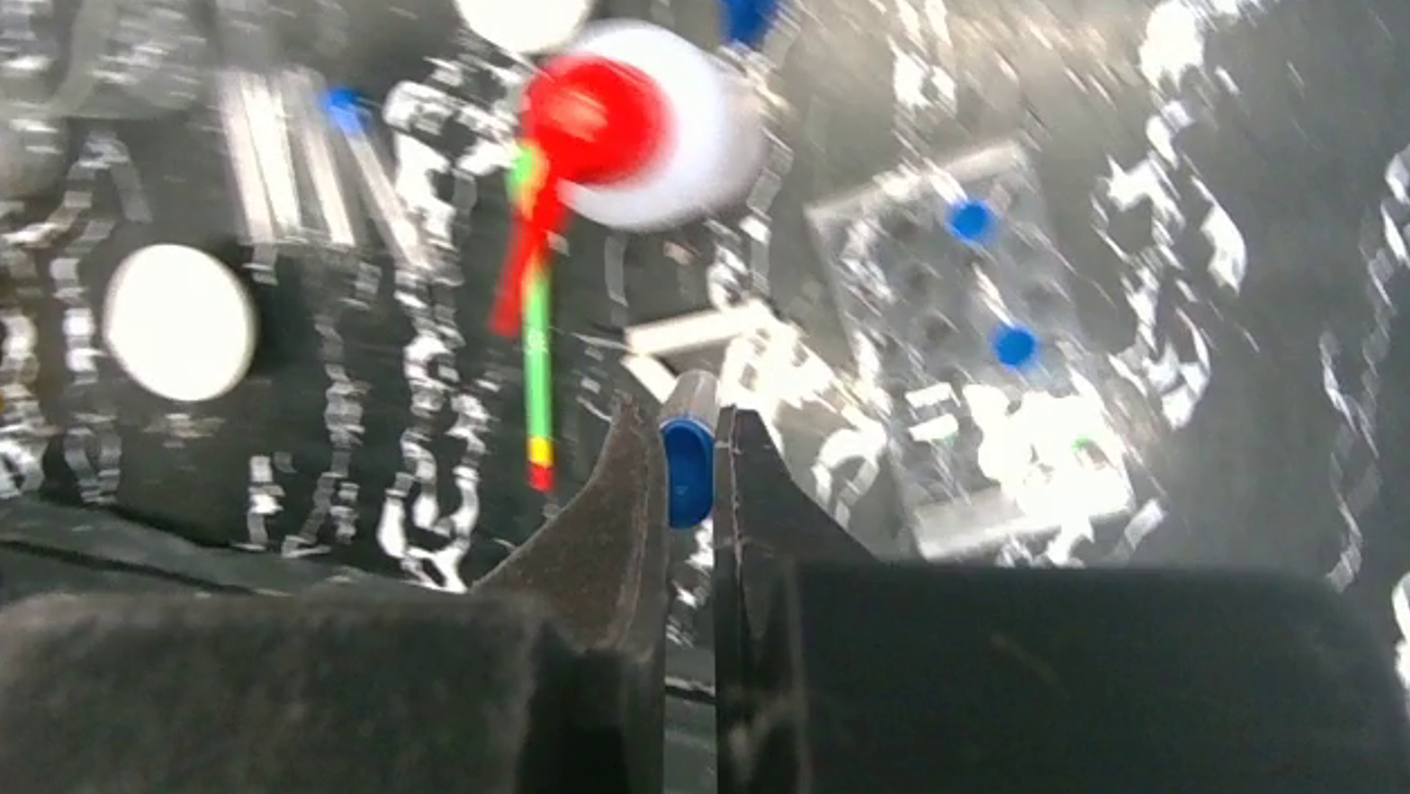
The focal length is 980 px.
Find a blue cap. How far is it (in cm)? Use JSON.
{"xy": [687, 437], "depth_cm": 13.3}
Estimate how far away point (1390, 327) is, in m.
0.341
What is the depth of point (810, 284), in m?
0.376
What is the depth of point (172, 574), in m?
0.453
